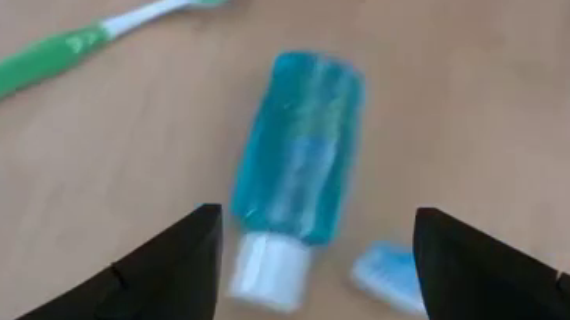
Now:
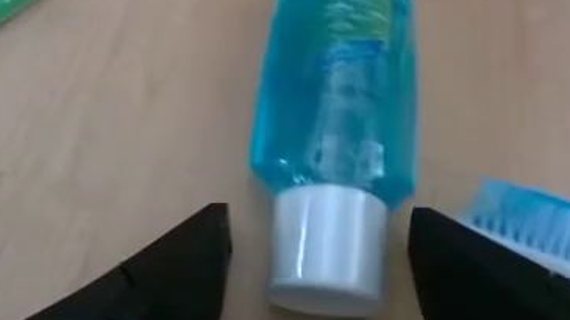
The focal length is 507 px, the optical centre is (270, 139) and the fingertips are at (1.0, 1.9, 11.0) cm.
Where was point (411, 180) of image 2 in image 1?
[329, 237]
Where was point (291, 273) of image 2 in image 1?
[248, 287]
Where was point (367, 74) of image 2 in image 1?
[314, 164]
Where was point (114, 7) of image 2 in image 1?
[152, 61]
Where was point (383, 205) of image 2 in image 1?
[311, 250]
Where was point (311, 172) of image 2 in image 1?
[268, 223]
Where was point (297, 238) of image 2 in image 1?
[254, 265]
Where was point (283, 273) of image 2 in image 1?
[243, 286]
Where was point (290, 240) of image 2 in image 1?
[250, 266]
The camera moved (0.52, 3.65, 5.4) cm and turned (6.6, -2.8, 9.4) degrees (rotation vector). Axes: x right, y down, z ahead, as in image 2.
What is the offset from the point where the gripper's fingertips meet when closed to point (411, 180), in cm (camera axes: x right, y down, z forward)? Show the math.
Match in image 1: (329, 237)
Lens distortion: small
Without the rotation = (329, 237) rotated by (-6.6, 2.8, -9.4) degrees = (377, 286)
Shift in y = 286 - 180 = 106 px
Pixels from centre = 286 - 139 = 147 px
Depth = (focal length * move down - pixels from centre * move ahead) / shift = (507 * 3.65 - 147 * 5.4) / 106 = (1850.55 - 793.8) / 106 = 1056.75 / 106 = 10.0 cm
Right of the camera = (x - centre x) * depth / focal length = (411 - 270) * 10.0 / 507 = 2.8 cm
Down from the camera = (y - centre y) * depth / focal length = (180 - 139) * 10.0 / 507 = 0.8 cm
From the fingertips = (right, down, depth) - fingertips = (2.8, 0.8, 10.0) - (1.0, 1.9, 11.0) = (1.8, -1.1, -1.0) cm
Between the fingers? maybe
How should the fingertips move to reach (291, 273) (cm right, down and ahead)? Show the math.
Match in image 1: (248, 287)
Lens distortion: small
Without the rotation = (248, 287) rotated by (-6.6, 2.8, -9.4) degrees = (303, 352)
Shift in y = 352 - 273 = 79 px
Pixels from centre = 352 - 139 = 213 px
Depth = (focal length * move down - pixels from centre * move ahead) / shift = (507 * 3.65 - 213 * 5.4) / 79 = (1850.55 - 1150.2) / 79 = 700.35 / 79 = 8.9 cm
Right of the camera = (x - centre x) * depth / focal length = (291 - 270) * 8.9 / 507 = 0.4 cm
Down from the camera = (y - centre y) * depth / focal length = (273 - 139) * 8.9 / 507 = 2.4 cm
From the fingertips = (right, down, depth) - fingertips = (0.4, 2.4, 8.9) - (1.0, 1.9, 11.0) = (-0.6, 0.5, -2.1) cm
Between the fingers? yes
